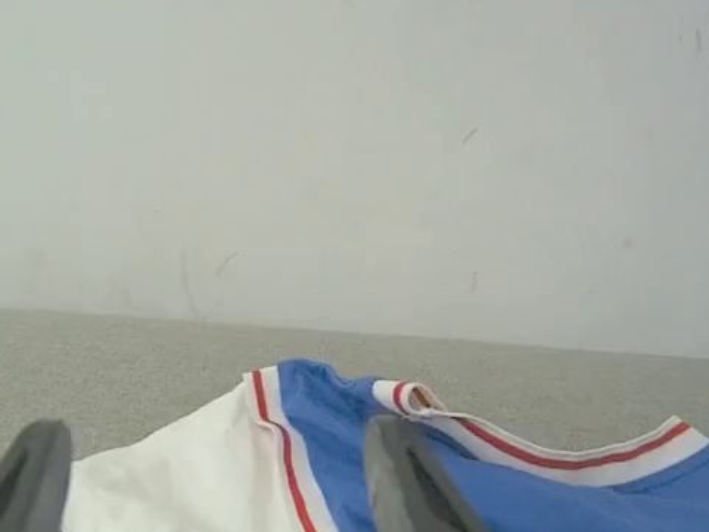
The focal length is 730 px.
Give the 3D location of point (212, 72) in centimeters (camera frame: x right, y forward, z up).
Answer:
(-11.9, 61.1, 15.9)

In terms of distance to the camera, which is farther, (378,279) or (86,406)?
(378,279)

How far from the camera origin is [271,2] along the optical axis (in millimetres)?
595

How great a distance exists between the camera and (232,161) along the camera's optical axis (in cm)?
63.9

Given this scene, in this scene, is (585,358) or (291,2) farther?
(291,2)

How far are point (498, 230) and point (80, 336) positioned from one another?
0.381 m

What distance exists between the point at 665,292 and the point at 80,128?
54.5 centimetres

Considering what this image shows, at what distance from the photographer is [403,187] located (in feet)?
2.160

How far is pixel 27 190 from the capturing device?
0.635 meters

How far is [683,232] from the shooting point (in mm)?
689

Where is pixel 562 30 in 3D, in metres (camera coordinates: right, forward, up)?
(0.159, 0.619, 0.183)

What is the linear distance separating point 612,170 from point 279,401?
423 mm

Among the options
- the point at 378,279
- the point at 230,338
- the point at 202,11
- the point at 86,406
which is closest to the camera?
the point at 86,406

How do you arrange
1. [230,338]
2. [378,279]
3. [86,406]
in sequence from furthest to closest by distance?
[378,279] → [230,338] → [86,406]

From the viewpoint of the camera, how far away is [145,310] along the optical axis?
0.684m

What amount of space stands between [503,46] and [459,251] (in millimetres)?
175

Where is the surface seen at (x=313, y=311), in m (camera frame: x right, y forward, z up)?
(-0.041, 0.697, -0.045)

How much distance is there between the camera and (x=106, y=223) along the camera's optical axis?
651 mm

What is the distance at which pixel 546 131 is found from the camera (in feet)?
2.127

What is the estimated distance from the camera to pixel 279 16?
1.968 feet

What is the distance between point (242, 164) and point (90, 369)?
272 millimetres

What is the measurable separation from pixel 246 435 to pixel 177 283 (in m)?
0.364

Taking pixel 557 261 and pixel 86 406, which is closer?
pixel 86 406
